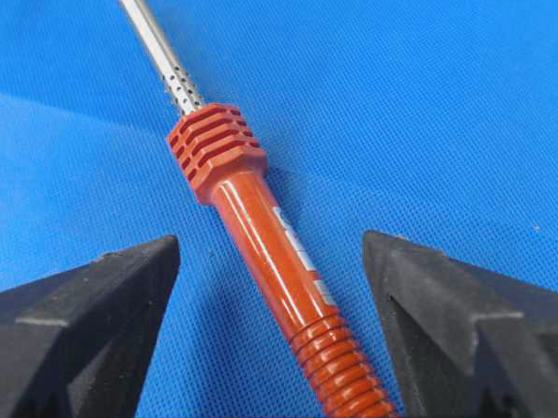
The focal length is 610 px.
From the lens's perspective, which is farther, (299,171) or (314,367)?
(299,171)

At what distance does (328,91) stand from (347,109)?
10 mm

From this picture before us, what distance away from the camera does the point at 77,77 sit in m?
0.23

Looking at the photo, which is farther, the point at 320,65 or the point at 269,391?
the point at 320,65

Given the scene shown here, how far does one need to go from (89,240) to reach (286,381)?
0.08 m

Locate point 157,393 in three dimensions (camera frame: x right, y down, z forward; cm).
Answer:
(-3.3, 5.0, 16.6)

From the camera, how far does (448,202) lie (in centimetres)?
19.0

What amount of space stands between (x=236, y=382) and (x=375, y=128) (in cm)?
9.5

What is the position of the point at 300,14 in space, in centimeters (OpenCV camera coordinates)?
(0.8, -7.4, 23.4)

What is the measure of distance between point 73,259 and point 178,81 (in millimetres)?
64

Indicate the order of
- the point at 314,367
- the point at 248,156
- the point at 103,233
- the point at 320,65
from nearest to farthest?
1. the point at 314,367
2. the point at 248,156
3. the point at 103,233
4. the point at 320,65

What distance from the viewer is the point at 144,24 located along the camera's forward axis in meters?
0.20

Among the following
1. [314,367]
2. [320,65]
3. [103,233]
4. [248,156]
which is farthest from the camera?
[320,65]

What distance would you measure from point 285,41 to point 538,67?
90 mm

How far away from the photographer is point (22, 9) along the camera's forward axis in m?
0.24

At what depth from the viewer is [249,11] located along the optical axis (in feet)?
0.78

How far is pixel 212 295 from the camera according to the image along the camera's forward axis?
17.9 centimetres

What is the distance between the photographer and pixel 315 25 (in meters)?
0.23

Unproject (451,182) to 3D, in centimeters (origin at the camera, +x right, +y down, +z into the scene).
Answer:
(5.5, -0.8, 19.4)

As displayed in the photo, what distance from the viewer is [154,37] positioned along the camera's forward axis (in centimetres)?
20.0

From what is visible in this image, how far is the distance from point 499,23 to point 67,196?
0.540 feet

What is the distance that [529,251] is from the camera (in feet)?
0.59

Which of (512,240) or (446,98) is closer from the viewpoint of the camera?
(512,240)
